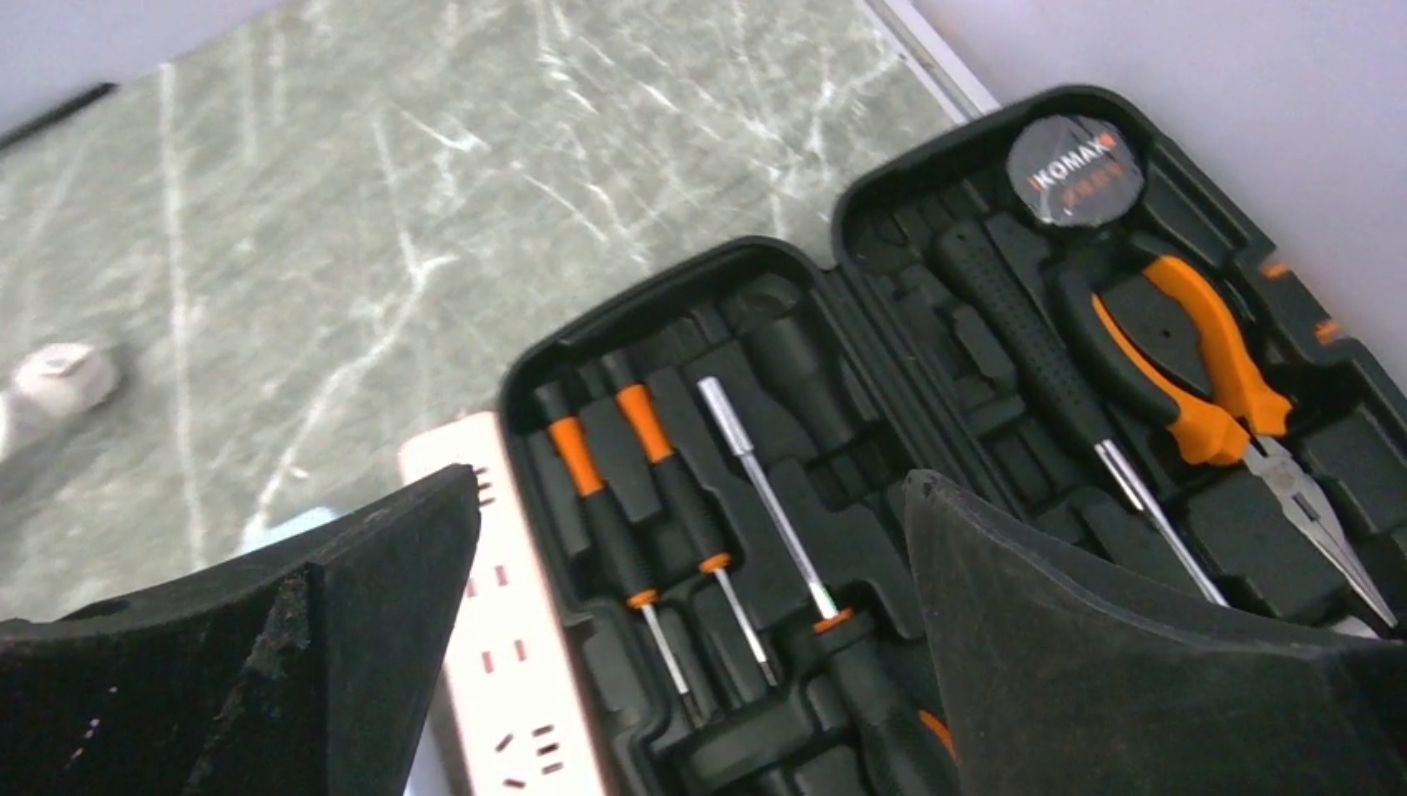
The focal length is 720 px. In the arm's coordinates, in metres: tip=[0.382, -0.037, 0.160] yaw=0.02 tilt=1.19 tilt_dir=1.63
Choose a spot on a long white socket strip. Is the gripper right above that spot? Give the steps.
Long white socket strip: pixel (510, 680)
Spot straight below the gripper: (741, 548)
Offset right in the picture ≈ -0.083 m
Offset up in the picture ≈ -0.046 m
Picture right, in the arm's axes = (cos(yaw), sin(yaw)) = (cos(0.02), sin(0.02)) = (1.000, 0.020)
Picture up, in the arm's axes = (-sin(yaw), cos(yaw)) = (-0.020, 1.000)
Move = offset right · picture right + offset up · picture up = -0.083 · (1.000, 0.020) + (-0.046) · (-0.020, 1.000) = (-0.082, -0.048) m
Goal = tip + move = (0.382, -0.037) + (-0.082, -0.048) = (0.300, -0.085) m
Length of the move = √((-0.082)² + (-0.048)²) = 0.095 m
Lined up (within 0.02 m)? 0.095 ≥ 0.02, so no
